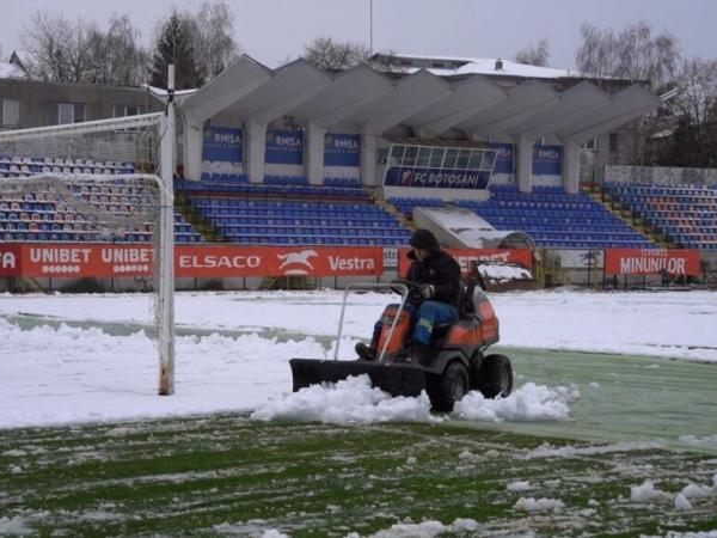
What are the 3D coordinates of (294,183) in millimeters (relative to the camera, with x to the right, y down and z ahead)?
(-2613, -3492, 47749)

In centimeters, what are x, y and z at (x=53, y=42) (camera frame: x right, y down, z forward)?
(-1976, -1466, 7541)

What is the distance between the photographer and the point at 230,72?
41221mm

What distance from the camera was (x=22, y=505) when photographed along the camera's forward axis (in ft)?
21.6

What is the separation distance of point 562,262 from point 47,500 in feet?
133

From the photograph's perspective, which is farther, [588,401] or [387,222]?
[387,222]

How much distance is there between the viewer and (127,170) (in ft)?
53.6

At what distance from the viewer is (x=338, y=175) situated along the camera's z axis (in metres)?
49.5

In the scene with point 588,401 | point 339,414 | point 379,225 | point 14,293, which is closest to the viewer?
point 339,414

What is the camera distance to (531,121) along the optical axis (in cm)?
5349

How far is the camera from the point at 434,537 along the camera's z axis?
5.94 metres

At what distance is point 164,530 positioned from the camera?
6.04 m

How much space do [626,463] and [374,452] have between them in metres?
1.77

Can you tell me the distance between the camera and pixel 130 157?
1597 centimetres

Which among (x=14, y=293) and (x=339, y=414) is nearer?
(x=339, y=414)

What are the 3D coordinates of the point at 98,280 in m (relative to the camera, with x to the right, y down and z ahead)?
(-7.73, 0.34, 34.67)

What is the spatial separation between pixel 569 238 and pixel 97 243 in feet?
73.7

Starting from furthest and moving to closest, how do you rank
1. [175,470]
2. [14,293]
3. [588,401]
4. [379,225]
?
[379,225] > [14,293] > [588,401] > [175,470]

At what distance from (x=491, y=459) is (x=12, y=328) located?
13.4 m

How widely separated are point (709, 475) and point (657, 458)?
2.25 feet

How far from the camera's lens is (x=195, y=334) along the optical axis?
65.7ft

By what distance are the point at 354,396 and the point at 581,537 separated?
4.45 metres

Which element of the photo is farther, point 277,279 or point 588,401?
point 277,279
